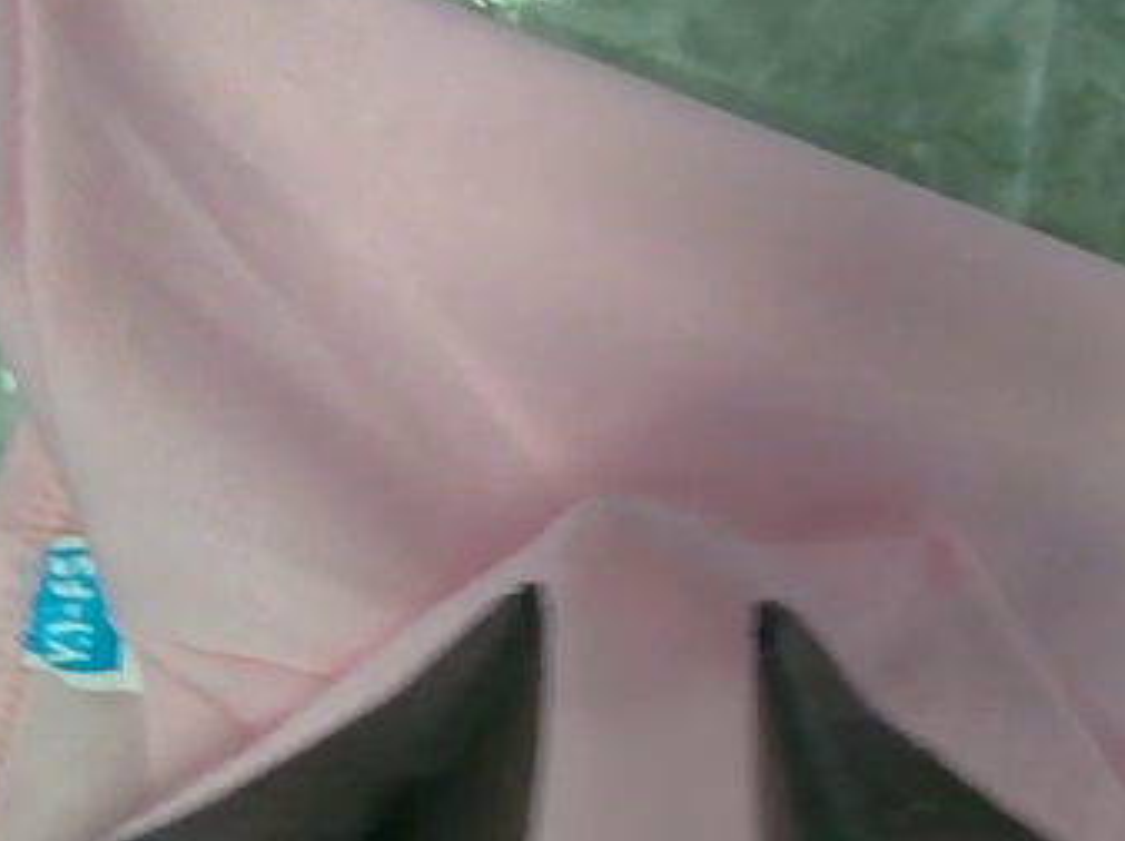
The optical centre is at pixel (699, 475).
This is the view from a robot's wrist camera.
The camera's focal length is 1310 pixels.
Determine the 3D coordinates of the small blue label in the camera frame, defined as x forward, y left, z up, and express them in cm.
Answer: 19.4, 9.4, -2.4
